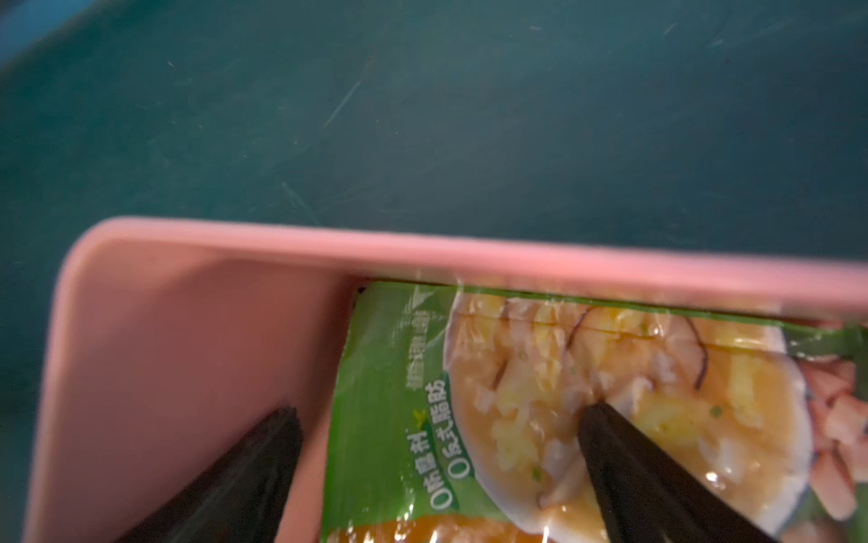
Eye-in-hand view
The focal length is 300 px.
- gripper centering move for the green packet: Right by 0.006 meters, up by 0.022 meters.
